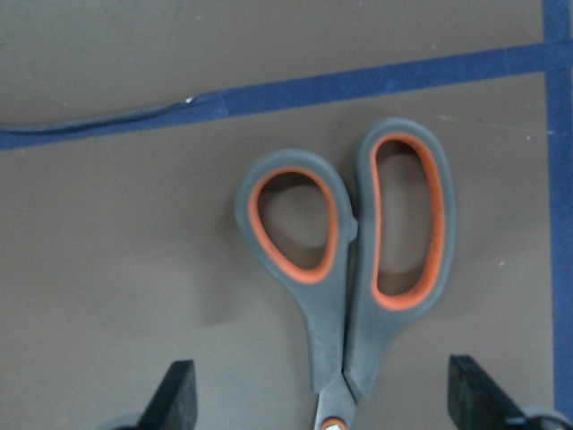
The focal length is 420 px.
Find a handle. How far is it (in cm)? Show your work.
Location: (379, 315)
Edges: (358, 256), (451, 262)
Size in pixels = √((451 - 358)² + (262 - 256)²) = 93 px
True size ≈ 3.6 cm
Depth = focal length · true size / size in pixels = 420 · 3.6 / 93 = 16.3 cm
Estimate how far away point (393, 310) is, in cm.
15.8
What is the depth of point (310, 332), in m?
0.159
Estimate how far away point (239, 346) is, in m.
0.165
